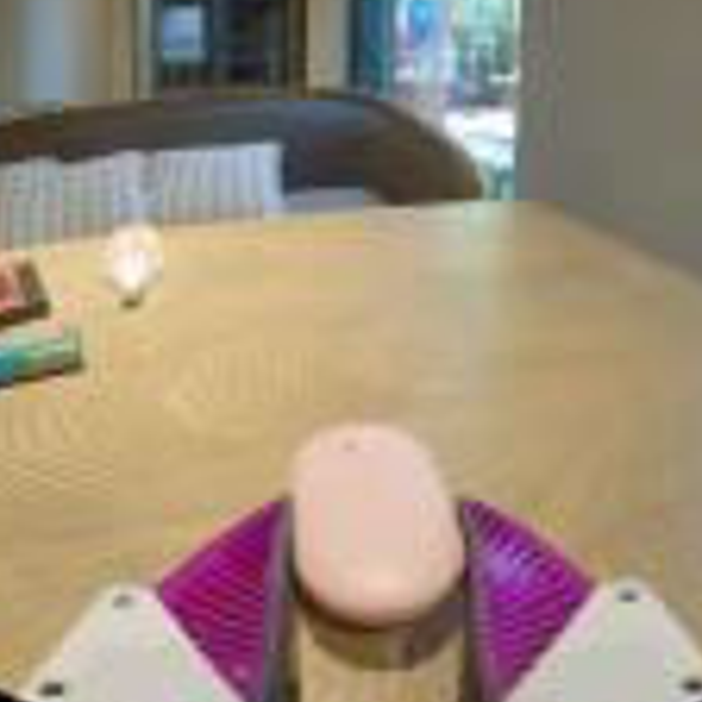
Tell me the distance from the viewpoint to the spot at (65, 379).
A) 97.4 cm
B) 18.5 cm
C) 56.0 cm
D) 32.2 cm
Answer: D) 32.2 cm
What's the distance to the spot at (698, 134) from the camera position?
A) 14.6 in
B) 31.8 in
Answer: B) 31.8 in
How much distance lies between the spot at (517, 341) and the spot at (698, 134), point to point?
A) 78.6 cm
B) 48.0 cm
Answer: A) 78.6 cm
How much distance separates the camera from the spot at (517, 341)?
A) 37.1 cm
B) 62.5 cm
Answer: A) 37.1 cm
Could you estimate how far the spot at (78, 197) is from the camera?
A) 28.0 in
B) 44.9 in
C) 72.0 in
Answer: B) 44.9 in
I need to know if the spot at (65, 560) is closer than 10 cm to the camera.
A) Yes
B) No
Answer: B) No
